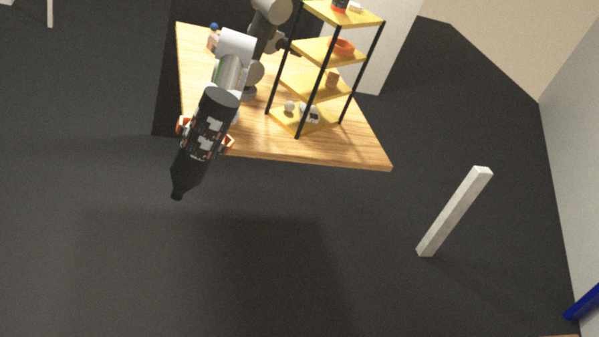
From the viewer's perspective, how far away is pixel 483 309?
2592 mm

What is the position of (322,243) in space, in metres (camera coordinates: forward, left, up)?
(2.593, -0.132, -0.425)

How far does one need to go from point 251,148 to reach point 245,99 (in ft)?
0.944

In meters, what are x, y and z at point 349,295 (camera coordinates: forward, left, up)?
(2.361, -0.262, -0.658)

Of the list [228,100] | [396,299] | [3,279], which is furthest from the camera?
[396,299]

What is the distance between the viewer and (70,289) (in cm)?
190.7

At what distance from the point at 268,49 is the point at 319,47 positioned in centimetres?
30.6

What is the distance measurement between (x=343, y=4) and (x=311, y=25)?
46.10 inches

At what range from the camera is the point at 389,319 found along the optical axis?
2.318 meters

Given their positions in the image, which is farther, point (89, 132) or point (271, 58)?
point (89, 132)

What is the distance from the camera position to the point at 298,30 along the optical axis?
2609 mm

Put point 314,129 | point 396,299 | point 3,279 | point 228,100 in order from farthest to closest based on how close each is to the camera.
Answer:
1. point 396,299
2. point 3,279
3. point 314,129
4. point 228,100

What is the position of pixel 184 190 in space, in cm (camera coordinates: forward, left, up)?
(113.6, 28.7, -5.4)

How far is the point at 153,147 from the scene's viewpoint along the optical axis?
9.076 feet

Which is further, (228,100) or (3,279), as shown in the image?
(3,279)

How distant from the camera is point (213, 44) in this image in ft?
6.369

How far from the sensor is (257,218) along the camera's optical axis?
2.577 m

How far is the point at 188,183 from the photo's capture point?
1.107 m

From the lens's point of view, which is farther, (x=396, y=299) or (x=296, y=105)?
(x=396, y=299)

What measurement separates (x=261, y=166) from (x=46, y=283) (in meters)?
1.424

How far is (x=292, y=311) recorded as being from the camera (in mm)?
2169

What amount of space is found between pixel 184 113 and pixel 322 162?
510 millimetres

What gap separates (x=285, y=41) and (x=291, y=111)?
1.035 feet
